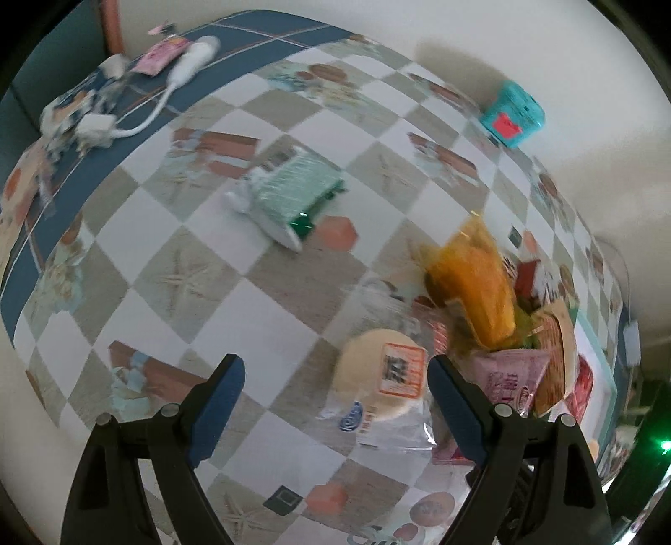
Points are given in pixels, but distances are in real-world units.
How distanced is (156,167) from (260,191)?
0.390ft

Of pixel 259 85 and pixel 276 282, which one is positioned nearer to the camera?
pixel 276 282

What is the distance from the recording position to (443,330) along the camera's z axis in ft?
0.487

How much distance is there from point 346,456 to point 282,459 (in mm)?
45

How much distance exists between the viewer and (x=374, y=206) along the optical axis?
0.206m

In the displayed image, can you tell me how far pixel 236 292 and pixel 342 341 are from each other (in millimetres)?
80

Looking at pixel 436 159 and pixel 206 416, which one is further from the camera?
pixel 436 159

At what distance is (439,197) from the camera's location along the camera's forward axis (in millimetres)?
226

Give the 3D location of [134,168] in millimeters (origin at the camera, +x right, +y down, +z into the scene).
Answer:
(-185, -111, 165)

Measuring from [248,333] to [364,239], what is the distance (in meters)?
0.110

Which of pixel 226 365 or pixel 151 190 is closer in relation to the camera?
pixel 226 365

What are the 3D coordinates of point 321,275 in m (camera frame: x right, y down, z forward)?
(-0.009, -0.009, 0.182)

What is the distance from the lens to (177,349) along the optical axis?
14.8cm

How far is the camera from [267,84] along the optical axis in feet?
0.719

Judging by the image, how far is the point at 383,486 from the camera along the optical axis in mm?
154

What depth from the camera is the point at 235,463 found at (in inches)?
5.42

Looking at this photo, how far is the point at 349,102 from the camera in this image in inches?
9.22
